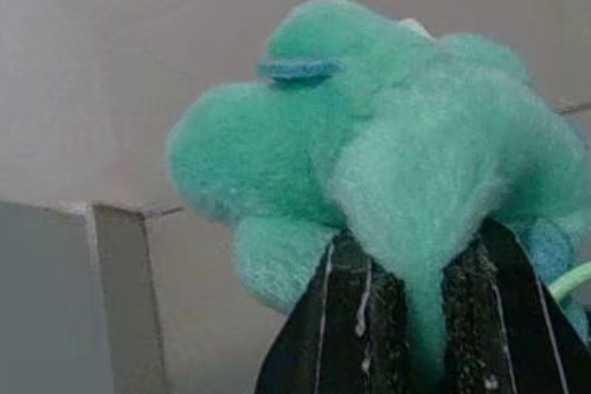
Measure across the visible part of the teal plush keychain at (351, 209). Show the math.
Physical span ≈ 6.4 cm
Edges: (255, 292), (522, 63)
Span in the image = √((522 - 255)² + (292 - 63)²) = 352 px
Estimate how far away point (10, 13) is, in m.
0.932
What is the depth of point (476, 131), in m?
0.093
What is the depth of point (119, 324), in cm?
71.8
